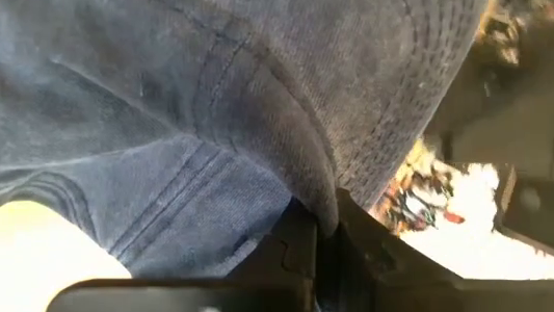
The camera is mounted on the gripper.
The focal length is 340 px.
How much farther into the scene does point (27, 185) lie than point (248, 83)? Use a full sentence.
The camera's distance to point (27, 185) is greater than its distance to point (248, 83) by 3.3 centimetres.

Tell me if point (58, 87) is farther away than point (340, 159). (yes/no)
no

How far does the camera sit from point (231, 195)? Use a full sentence.
In this image, the depth of point (231, 195) is roughly 11.3 centimetres.

I'd like the distance from the camera to point (72, 41). Use a full sentence.
Along the camera's viewing axis, point (72, 41) is 9.7 centimetres out.

